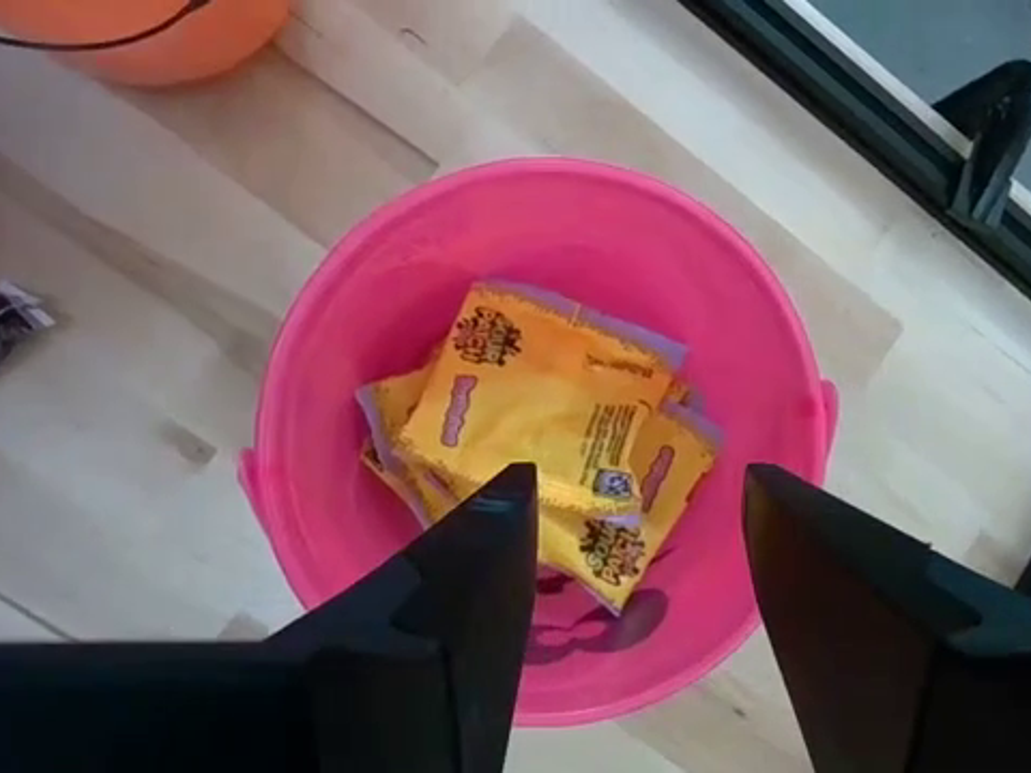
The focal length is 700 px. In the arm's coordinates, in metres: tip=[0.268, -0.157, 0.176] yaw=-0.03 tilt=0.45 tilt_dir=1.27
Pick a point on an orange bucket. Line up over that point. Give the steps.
Orange bucket: at (211, 31)
Where the gripper would land: (577, 466)
Offset right in the picture ≈ -0.123 m
Offset up in the picture ≈ 0.146 m
Picture right, in the arm's axes = (cos(yaw), sin(yaw)) = (cos(-0.03), sin(-0.03)) = (1.000, -0.030)
Picture up, in the arm's axes = (-sin(yaw), cos(yaw)) = (0.030, 1.000)
Move = offset right · picture right + offset up · picture up = -0.123 · (1.000, -0.030) + 0.146 · (0.030, 1.000) = (-0.119, 0.150) m
Goal = tip + move = (0.268, -0.157) + (-0.119, 0.150) = (0.149, -0.007) m
Distance to move = √((-0.119)² + 0.150²) = 0.191 m
Lined up before moving (within 0.02 m)? 0.191 ≥ 0.02, so no
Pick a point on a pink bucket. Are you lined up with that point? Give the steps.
Pink bucket: at (574, 226)
Where the gripper would land: (577, 466)
Offset right in the picture ≈ -0.004 m
Offset up in the picture ≈ 0.071 m
Picture right, in the arm's axes = (cos(yaw), sin(yaw)) = (cos(-0.03), sin(-0.03)) = (1.000, -0.030)
Picture up, in the arm's axes = (-sin(yaw), cos(yaw)) = (0.030, 1.000)
Move = offset right · picture right + offset up · picture up = -0.004 · (1.000, -0.030) + 0.071 · (0.030, 1.000) = (-0.002, 0.071) m
Goal = tip + move = (0.268, -0.157) + (-0.002, 0.071) = (0.266, -0.086) m
Distance to move = √((-0.002)² + 0.071²) = 0.071 m
Lined up (within 0.02 m)? 0.071 ≥ 0.02, so no
